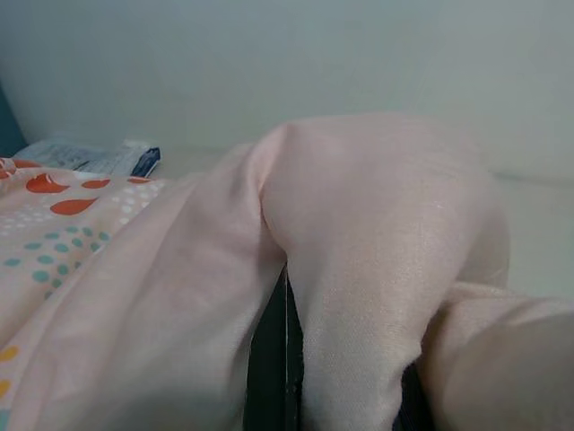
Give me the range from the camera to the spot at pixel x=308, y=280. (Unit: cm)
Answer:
Roughly 8 centimeters.
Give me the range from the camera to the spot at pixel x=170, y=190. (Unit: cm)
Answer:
Roughly 20 centimeters.
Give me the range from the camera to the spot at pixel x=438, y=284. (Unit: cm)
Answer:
Roughly 7 centimeters.
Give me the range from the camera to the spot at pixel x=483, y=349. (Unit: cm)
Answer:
Roughly 7 centimeters.
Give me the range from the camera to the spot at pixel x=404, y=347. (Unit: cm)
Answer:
Roughly 6 centimeters.
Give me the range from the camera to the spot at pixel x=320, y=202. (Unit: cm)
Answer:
Roughly 9 centimeters.
